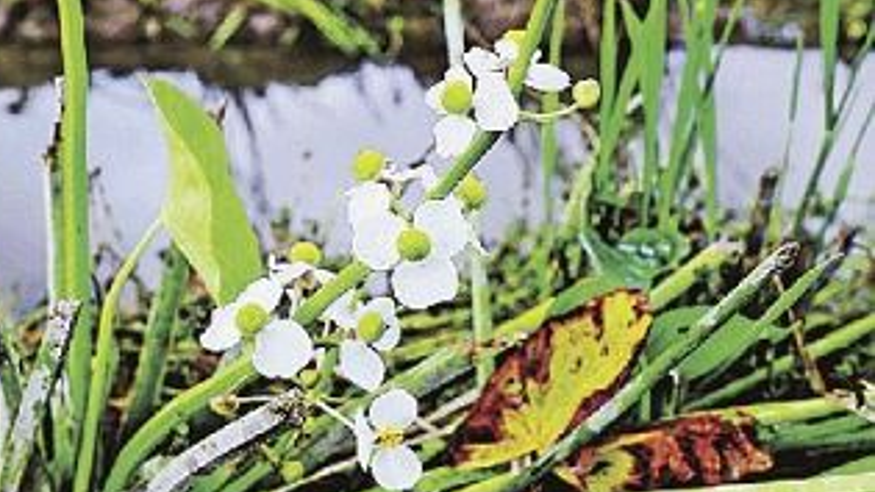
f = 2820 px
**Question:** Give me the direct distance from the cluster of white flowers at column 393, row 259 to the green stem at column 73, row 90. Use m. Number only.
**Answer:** 0.133

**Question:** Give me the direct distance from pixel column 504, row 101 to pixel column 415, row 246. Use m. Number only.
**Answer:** 0.048

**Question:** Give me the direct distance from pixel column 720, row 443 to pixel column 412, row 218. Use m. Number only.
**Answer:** 0.173

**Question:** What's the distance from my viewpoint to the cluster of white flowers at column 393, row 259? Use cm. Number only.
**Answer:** 81.0

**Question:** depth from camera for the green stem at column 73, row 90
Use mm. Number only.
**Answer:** 890

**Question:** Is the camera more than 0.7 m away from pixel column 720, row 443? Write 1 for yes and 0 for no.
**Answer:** 1

